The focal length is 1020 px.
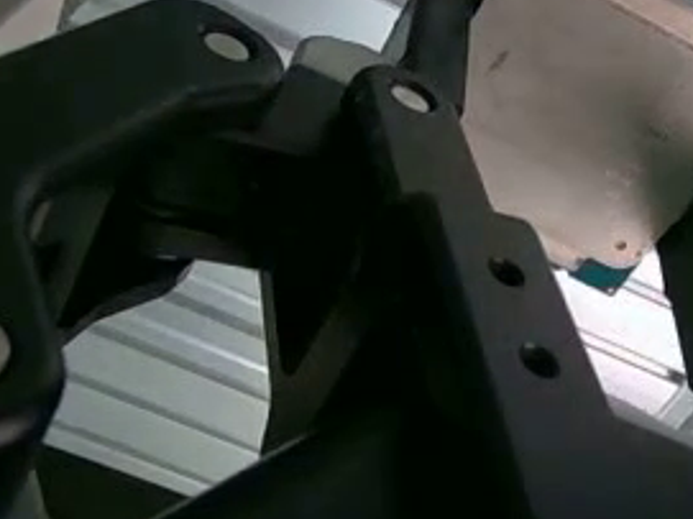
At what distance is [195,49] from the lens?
4.14 inches

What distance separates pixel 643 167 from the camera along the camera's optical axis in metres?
0.147

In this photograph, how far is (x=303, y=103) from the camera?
0.115m

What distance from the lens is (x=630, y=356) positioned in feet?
1.598

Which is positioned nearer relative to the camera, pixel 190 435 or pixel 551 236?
pixel 551 236

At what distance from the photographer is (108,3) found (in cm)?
42.3

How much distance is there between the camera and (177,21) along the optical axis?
0.355 feet

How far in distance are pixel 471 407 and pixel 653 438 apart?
0.022m

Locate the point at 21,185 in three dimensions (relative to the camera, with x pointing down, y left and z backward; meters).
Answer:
(-0.006, 0.024, -0.082)

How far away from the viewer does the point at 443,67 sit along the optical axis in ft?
0.412

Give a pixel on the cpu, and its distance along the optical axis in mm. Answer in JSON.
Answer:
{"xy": [609, 118], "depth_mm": 143}

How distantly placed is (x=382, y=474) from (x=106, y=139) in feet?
0.123

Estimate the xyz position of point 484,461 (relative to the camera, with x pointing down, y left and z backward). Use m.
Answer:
(0.014, -0.010, -0.071)

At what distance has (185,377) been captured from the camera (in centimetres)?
55.2

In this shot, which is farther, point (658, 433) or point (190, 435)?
point (190, 435)

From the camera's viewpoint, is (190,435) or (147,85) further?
(190,435)

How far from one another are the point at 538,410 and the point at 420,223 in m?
0.023

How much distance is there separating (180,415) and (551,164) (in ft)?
1.469
